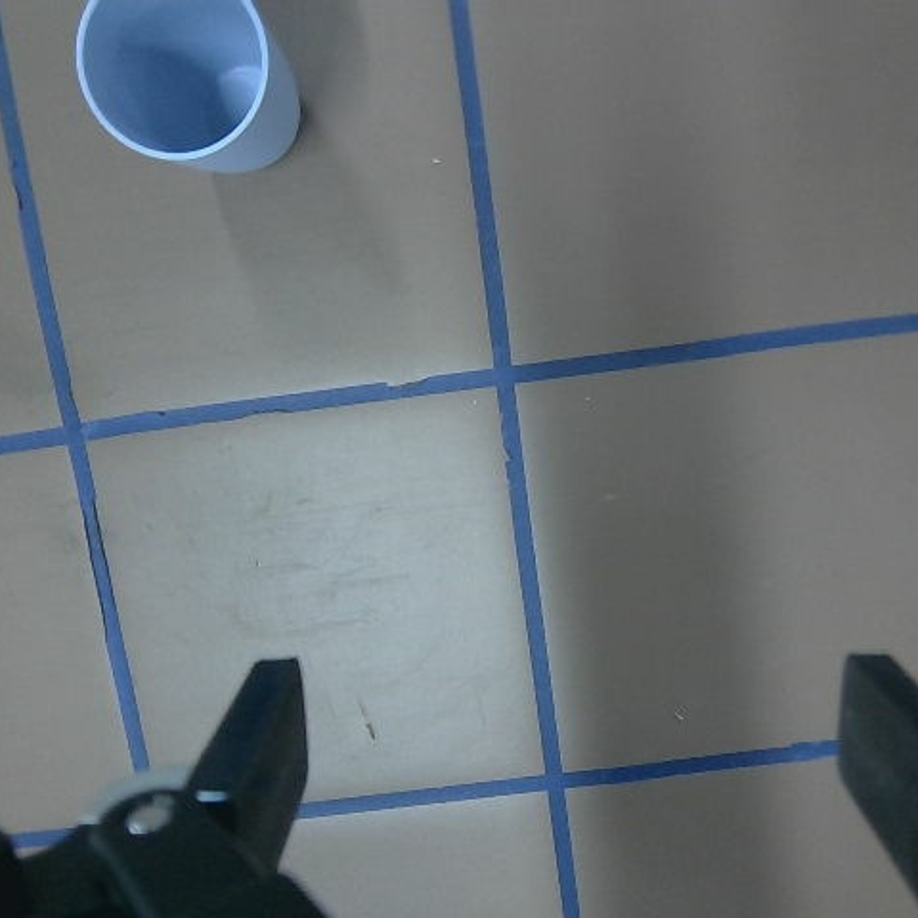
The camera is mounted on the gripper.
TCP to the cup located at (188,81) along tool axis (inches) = 12.8
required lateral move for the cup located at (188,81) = left
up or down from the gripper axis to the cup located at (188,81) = up
